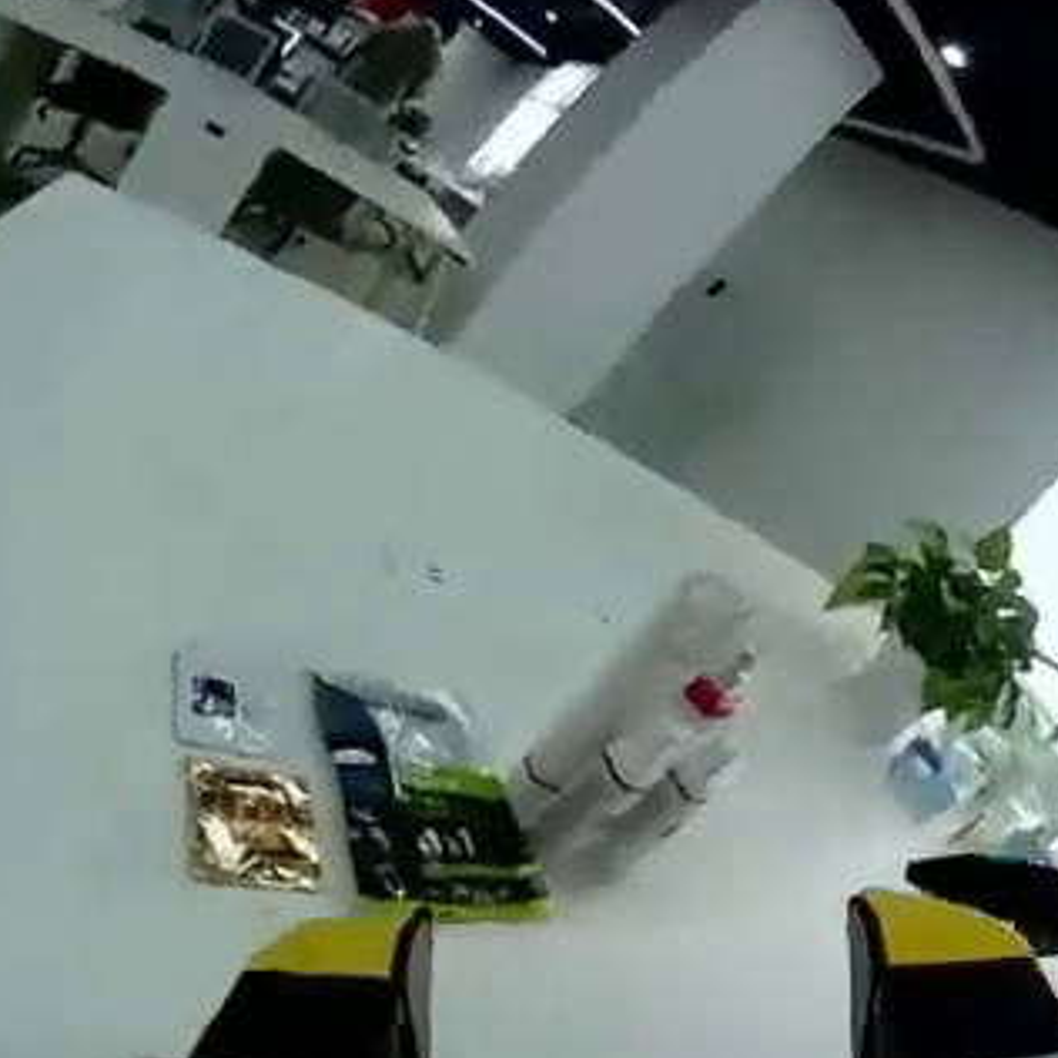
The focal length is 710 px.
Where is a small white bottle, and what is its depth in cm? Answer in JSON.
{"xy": [641, 758], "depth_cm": 35.1}
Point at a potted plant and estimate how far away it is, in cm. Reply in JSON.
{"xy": [959, 624], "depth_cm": 100.3}
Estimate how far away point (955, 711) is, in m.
1.04
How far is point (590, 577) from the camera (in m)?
0.75
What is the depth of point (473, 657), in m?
0.49
